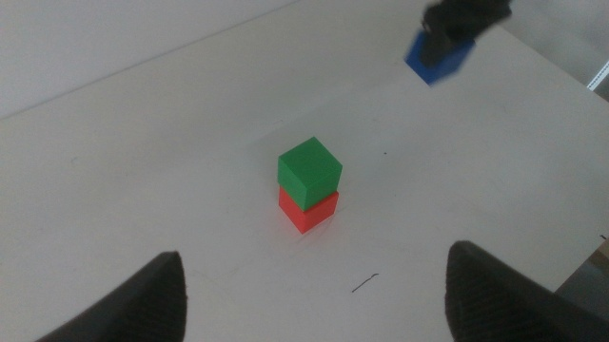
> After rotating the image 180 degrees, does the green cube @ (309, 166) appear to the left of the blue cube @ (432, 74)?
no
> Reading the scene left to right like a line of text, which comes first, the green cube @ (309, 166) or the blue cube @ (432, 74)?
the green cube
